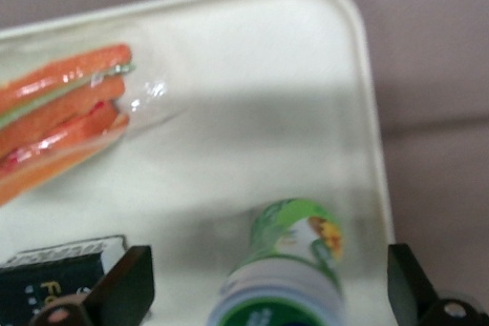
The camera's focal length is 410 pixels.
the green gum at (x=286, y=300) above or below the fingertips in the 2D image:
below
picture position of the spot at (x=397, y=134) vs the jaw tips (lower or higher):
higher
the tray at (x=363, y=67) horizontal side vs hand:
right
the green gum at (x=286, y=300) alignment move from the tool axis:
right: 0.5 cm, down: 1.2 cm
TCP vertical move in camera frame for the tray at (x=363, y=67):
up
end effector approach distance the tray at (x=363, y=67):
5.5 cm
